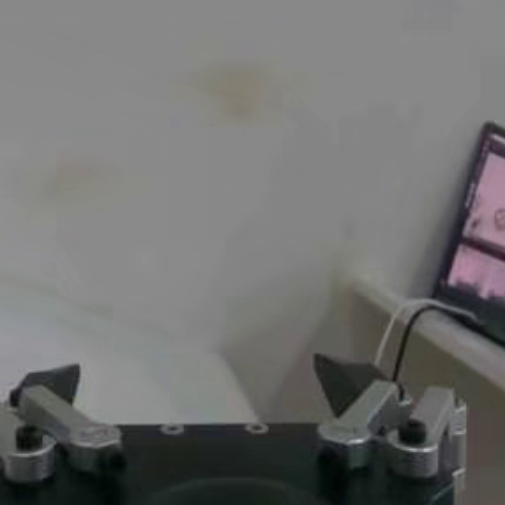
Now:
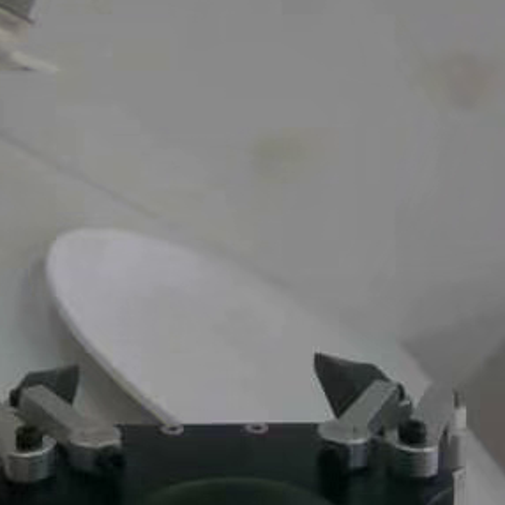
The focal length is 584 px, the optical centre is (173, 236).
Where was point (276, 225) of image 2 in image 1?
[75, 253]
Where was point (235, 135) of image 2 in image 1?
[19, 168]
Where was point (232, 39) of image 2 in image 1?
[0, 74]
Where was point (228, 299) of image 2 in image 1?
out of view
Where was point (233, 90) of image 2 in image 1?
[10, 124]
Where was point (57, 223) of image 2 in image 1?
out of view
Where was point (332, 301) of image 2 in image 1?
[144, 319]
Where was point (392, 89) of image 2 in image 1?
[167, 107]
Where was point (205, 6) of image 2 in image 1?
out of view
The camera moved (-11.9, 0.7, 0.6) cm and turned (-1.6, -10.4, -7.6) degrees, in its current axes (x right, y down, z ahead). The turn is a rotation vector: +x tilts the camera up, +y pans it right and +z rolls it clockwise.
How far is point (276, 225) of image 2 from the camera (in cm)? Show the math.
In image 1: (75, 253)
Lens distortion: small
Without the rotation = (75, 253) rotated by (1.6, 10.4, 7.6) degrees = (181, 231)
Parallax in x = 181 - 276 = -95 px
Pixels from centre = 181 - 173 = 8 px
Depth = (focal length * move right - pixels from centre * move ahead) / parallax = (584 * (-11.9) - 8 * 0.6) / (-95) = (-6949.6 - 4.8) / (-95) = -6954.4 / (-95) = 73.2 cm
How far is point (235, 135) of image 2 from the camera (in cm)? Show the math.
In image 1: (19, 168)
Lens distortion: small
Without the rotation = (19, 168) rotated by (1.6, 10.4, 7.6) degrees = (139, 141)
Parallax in x = 139 - 235 = -96 px
Pixels from centre = 139 - 173 = -34 px
Depth = (focal length * move right - pixels from centre * move ahead) / parallax = (584 * (-11.9) - (-34) * 0.6) / (-96) = (-6949.6 - (-20.4)) / (-96) = -6929.2 / (-96) = 72.2 cm
